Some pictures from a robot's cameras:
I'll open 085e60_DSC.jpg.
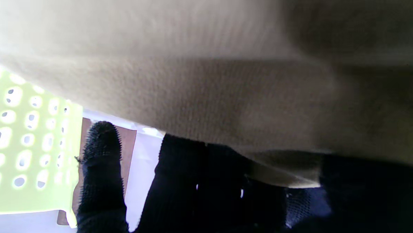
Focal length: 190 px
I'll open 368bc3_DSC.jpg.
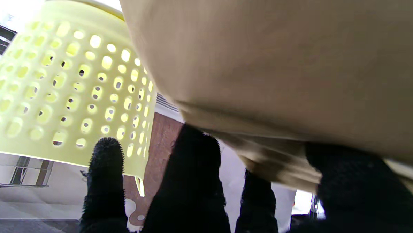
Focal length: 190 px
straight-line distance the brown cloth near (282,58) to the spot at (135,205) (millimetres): 556
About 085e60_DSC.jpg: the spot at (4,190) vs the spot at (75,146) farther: spot at (75,146)
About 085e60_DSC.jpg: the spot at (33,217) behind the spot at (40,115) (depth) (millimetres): 181
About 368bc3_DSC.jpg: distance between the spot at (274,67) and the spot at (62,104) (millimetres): 197
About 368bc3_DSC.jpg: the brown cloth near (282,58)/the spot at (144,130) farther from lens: spot at (144,130)
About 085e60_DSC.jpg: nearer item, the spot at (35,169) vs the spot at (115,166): spot at (115,166)
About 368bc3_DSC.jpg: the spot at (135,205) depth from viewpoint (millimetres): 510
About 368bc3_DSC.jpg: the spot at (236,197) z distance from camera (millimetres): 808
